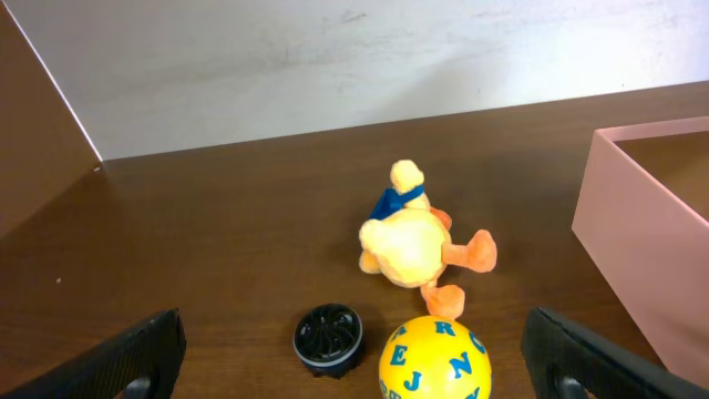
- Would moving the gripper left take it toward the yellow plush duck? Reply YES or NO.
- NO
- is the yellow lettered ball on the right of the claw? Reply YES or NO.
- YES
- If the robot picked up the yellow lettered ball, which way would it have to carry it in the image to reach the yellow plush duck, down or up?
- up
